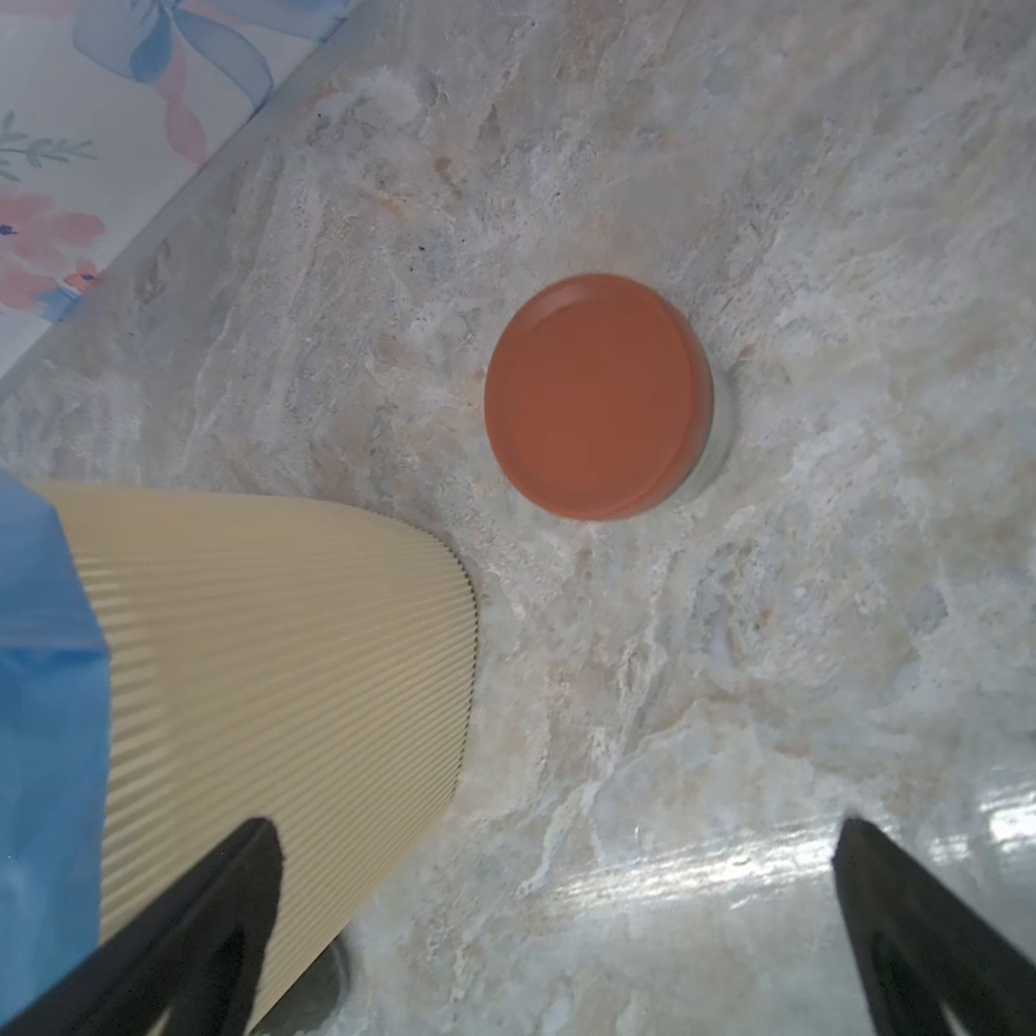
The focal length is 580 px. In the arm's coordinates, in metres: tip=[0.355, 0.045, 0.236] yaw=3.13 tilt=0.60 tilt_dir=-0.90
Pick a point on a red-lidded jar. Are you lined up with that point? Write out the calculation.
Red-lidded jar: pixel (596, 395)
Spot straight below the gripper: (739, 621)
Gap right in the image ≈ -0.036 m
Gap up in the image ≈ 0.091 m
Image right, in the arm's axes = (cos(yaw), sin(yaw)) = (cos(3.13), sin(3.13)) = (-1.000, 0.012)
Image up, in the arm's axes = (-sin(yaw), cos(yaw)) = (-0.012, -1.000)
Move = gap right * image right + gap up * image up = -0.036 * (-1.000, 0.012) + 0.091 * (-0.012, -1.000) = (0.035, -0.091) m
Goal = tip + move = (0.355, 0.045) + (0.035, -0.091) = (0.390, -0.046) m
Length of the move = sqrt(0.035^2 + (-0.091)^2) = 0.097 m
Lined up (within 0.02 m)? 0.097 >= 0.02, so no
